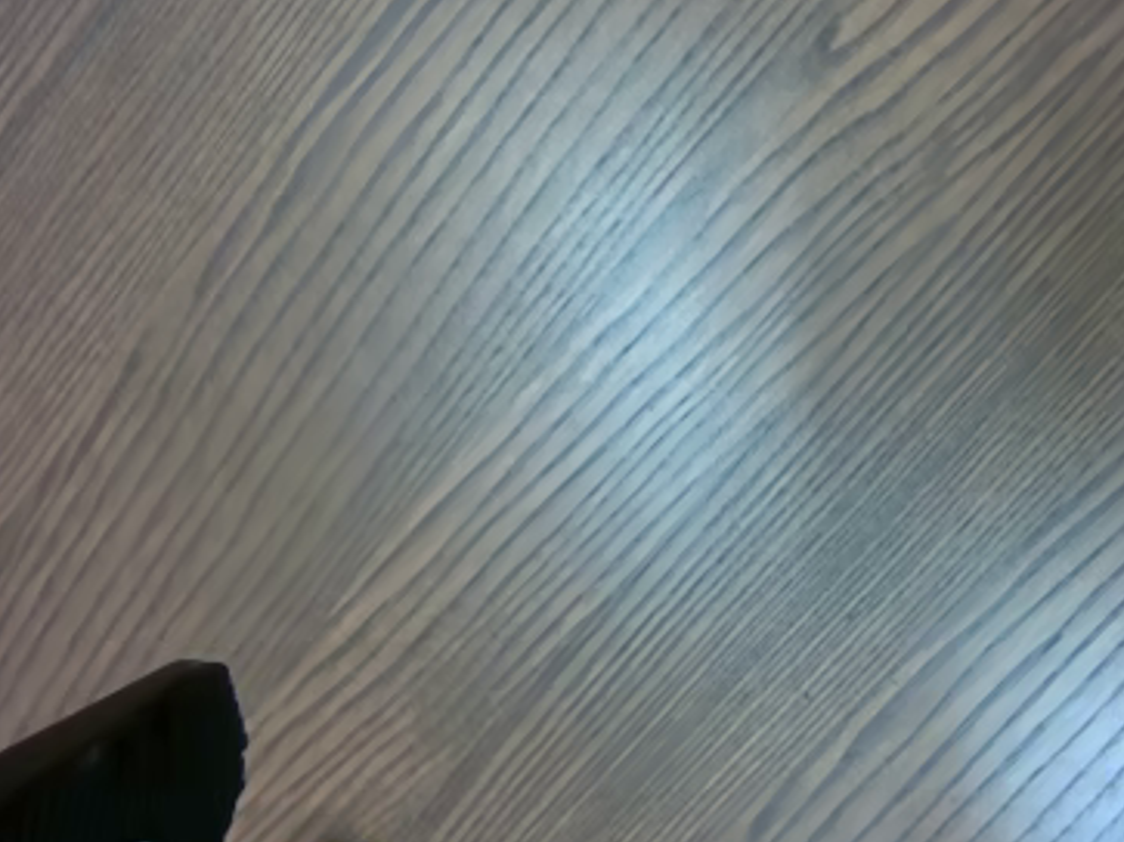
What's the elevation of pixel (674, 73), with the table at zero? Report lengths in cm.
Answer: 0.0 centimeters
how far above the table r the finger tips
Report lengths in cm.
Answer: 25.2 centimeters
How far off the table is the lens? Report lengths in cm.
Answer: 34.1 centimeters
